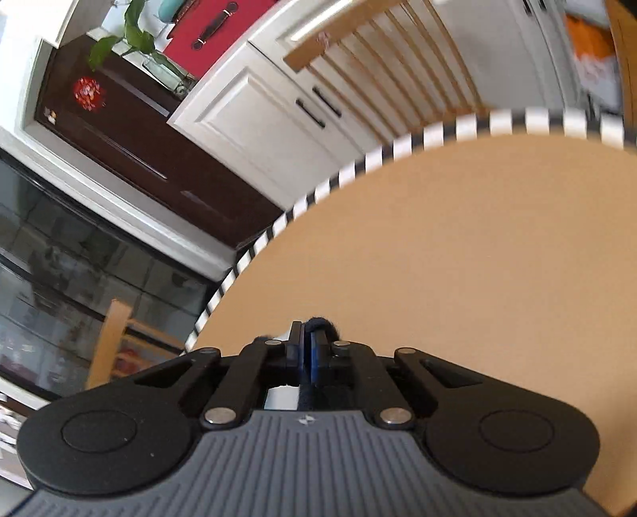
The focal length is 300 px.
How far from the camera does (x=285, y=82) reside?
0.80 metres

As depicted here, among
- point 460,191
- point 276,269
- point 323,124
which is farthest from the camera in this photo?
point 323,124

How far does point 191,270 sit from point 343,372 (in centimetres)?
231.0

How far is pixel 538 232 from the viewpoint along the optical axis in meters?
0.19

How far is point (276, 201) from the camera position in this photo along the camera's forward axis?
1.24 metres

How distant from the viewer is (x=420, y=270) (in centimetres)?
25.9

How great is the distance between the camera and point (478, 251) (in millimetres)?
224

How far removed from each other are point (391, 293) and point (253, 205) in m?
1.75

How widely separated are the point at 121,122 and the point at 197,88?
953 millimetres

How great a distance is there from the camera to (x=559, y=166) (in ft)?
0.62

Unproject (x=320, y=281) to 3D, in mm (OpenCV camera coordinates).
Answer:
(7, 18, 342)

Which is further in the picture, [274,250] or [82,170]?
[82,170]

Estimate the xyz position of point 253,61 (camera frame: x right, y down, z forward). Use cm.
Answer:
(-18.6, -62.3, 73.6)

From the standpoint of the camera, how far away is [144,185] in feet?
5.79

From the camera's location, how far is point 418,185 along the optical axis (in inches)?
11.94

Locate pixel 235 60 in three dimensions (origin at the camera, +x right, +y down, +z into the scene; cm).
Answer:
(-24.2, -63.2, 72.8)

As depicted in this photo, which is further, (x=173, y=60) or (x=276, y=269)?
(x=173, y=60)

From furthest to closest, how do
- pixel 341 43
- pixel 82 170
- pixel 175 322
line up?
1. pixel 175 322
2. pixel 82 170
3. pixel 341 43

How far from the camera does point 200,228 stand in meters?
2.12

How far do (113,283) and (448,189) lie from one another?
238.0cm

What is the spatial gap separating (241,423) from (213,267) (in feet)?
7.46

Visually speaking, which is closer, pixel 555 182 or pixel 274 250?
pixel 555 182

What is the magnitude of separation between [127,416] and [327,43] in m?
0.84
